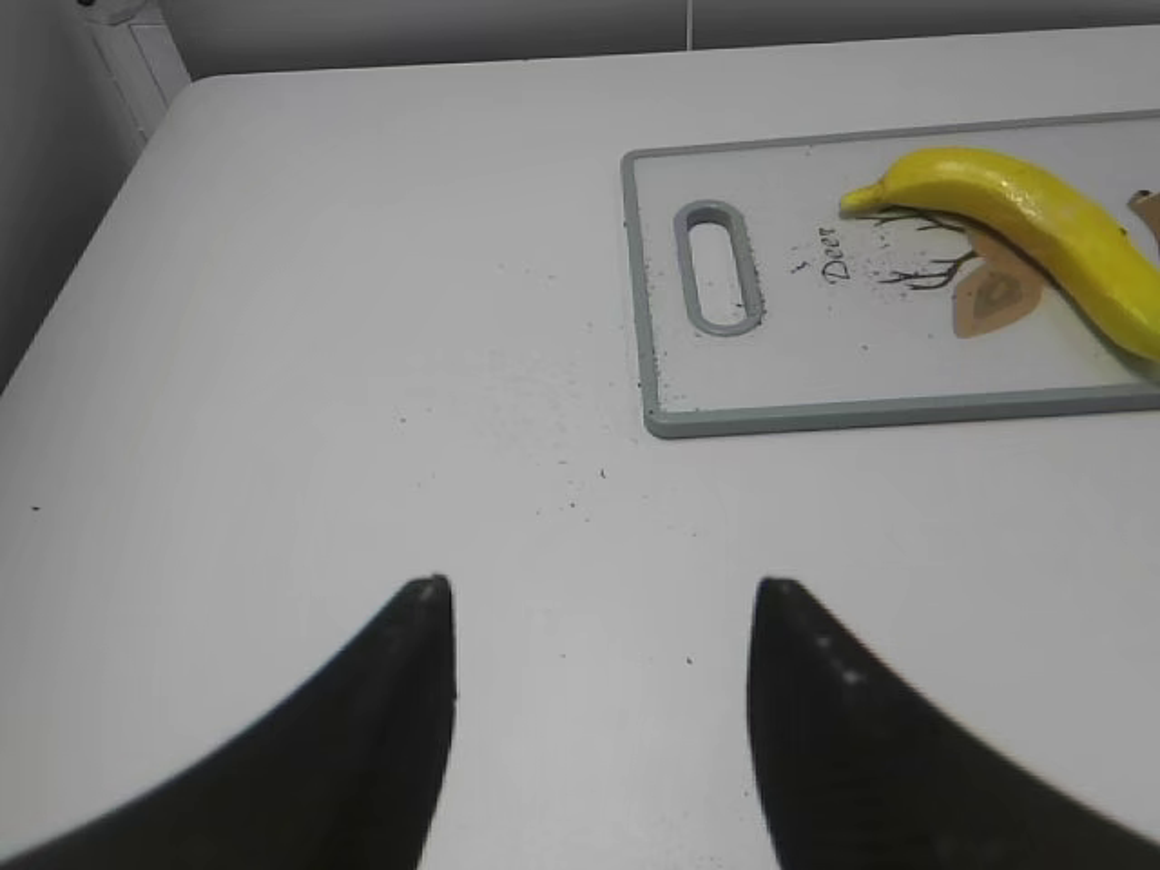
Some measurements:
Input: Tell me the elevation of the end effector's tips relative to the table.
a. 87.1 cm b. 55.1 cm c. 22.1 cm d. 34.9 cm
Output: c
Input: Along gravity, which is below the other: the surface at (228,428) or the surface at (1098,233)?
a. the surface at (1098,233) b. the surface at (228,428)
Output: b
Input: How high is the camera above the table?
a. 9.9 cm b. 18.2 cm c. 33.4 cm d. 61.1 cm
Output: c
